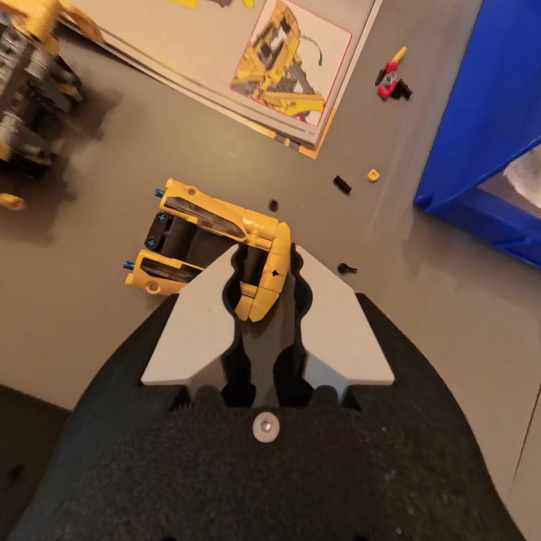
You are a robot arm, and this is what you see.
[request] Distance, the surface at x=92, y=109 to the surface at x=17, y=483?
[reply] It comes to 239 mm.
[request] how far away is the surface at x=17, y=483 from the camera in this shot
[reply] 130 mm or so.
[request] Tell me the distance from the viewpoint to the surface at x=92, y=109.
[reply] I'd estimate 162 mm.
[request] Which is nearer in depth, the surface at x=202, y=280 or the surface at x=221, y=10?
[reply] The closer one is the surface at x=202, y=280.
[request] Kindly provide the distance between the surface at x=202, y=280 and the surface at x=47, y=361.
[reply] Straight line: 142 mm.
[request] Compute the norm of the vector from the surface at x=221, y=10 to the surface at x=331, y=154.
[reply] I'd say 138 mm.
